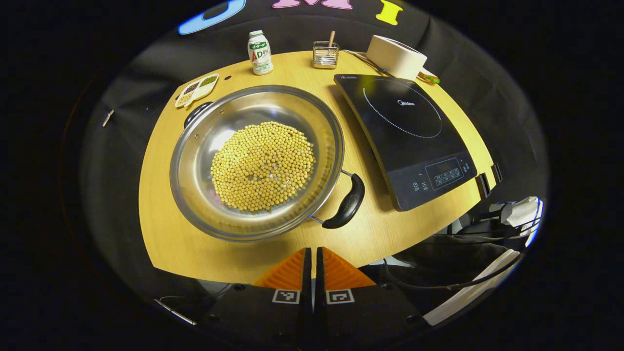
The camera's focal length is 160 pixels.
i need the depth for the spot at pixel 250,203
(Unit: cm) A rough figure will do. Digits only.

22

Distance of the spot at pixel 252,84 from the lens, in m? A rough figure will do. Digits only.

0.35

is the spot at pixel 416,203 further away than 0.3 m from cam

No.

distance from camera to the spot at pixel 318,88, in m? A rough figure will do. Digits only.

0.34

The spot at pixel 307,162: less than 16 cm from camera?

No.

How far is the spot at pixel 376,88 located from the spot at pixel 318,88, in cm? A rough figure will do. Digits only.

15

